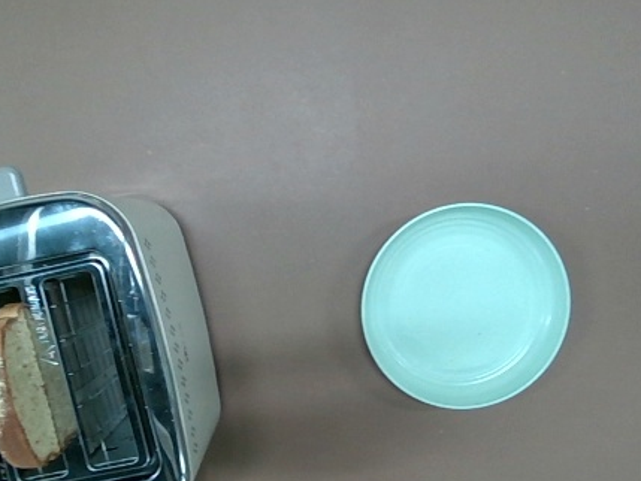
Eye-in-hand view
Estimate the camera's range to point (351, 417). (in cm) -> 57.6 centimeters
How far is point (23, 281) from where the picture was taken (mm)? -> 379 millimeters
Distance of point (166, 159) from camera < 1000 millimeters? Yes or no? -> Yes
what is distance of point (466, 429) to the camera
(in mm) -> 581 millimeters
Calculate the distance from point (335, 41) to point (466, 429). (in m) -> 0.402 meters
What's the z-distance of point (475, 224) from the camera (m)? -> 0.562 meters
